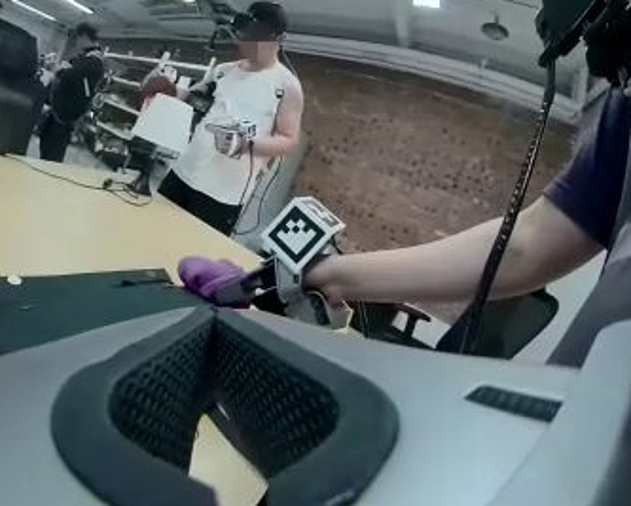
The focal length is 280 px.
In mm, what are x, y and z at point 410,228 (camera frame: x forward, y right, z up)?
(3106, 980, 227)

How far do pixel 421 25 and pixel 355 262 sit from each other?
126.50 inches

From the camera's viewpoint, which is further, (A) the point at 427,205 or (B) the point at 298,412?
(A) the point at 427,205

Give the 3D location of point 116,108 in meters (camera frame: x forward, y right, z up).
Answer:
(3.049, -2.789, 2.007)

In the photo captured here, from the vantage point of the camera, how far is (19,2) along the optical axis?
6.021 feet

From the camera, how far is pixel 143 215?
2.286ft

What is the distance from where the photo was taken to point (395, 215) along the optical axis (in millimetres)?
3123

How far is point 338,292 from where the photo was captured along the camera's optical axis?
1.211 ft

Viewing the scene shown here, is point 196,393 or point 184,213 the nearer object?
point 196,393

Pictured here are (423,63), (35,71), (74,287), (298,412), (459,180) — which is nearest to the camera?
(298,412)

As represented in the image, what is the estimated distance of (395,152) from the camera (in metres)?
3.041

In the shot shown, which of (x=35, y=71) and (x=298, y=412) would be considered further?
(x=35, y=71)

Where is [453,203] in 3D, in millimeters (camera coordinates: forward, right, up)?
(2975, 1416, 435)

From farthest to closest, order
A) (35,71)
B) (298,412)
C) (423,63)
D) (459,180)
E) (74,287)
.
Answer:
(459,180) → (423,63) → (35,71) → (74,287) → (298,412)

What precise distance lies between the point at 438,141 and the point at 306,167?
4.791 ft

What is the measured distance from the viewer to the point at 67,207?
1.567 ft

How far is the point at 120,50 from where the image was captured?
348.5 centimetres

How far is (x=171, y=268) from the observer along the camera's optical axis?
533 mm

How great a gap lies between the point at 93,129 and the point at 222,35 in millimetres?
2249

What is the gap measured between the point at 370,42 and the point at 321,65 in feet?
2.142

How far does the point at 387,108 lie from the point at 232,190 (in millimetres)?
2628

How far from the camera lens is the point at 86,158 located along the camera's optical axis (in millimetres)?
2286

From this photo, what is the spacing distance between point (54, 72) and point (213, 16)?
2.450 metres
